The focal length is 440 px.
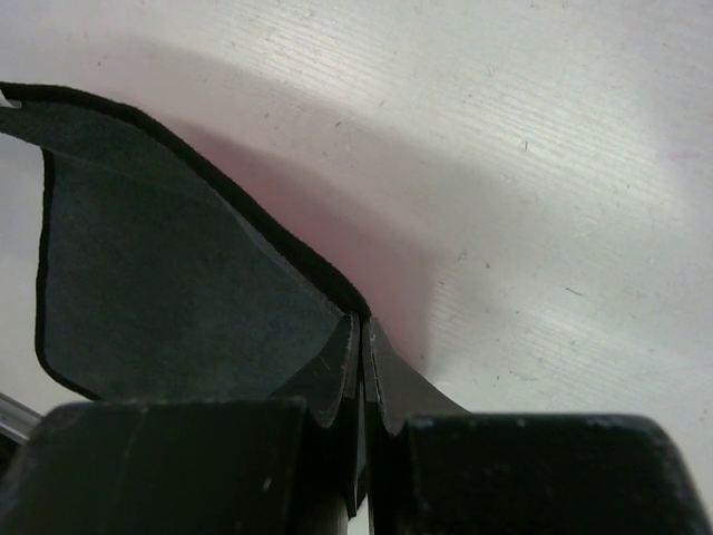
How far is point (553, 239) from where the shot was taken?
232 millimetres

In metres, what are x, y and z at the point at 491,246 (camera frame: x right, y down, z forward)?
(0.070, -0.015, 0.241)

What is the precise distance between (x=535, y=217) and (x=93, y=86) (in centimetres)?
28.4

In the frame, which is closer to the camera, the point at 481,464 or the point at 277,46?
the point at 481,464

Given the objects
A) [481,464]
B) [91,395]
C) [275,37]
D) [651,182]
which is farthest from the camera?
[91,395]

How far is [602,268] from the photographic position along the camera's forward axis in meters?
0.230

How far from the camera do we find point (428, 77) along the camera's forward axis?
0.228 metres

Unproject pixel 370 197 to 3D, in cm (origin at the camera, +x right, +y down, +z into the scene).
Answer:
(0.3, -4.4, 25.1)

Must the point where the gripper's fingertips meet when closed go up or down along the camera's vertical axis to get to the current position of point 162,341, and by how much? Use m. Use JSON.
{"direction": "down", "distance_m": 0.030}

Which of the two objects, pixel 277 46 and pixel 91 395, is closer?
pixel 277 46

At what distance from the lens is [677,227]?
0.710 feet

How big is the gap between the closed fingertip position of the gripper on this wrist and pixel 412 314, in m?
0.117

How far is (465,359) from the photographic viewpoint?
0.261m

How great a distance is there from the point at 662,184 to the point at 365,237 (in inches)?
6.07

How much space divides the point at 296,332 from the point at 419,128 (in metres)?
0.144

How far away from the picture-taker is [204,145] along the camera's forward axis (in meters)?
0.269

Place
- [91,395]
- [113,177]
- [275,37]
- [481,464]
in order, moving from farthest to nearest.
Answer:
[91,395] > [113,177] > [275,37] > [481,464]

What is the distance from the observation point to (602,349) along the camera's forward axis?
0.787 feet

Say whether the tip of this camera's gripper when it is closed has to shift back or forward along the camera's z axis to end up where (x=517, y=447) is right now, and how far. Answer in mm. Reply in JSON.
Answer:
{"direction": "back", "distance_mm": 117}

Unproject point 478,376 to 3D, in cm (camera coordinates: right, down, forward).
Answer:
(6.8, 6.1, 26.2)

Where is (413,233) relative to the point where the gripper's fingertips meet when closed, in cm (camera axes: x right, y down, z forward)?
(2.9, -4.1, 10.1)

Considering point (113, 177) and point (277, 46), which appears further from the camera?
point (113, 177)

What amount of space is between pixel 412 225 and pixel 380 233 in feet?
0.064

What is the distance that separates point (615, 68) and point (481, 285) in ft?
0.409

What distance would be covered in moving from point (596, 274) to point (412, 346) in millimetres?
110

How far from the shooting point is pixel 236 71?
0.829ft

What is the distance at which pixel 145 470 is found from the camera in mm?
31
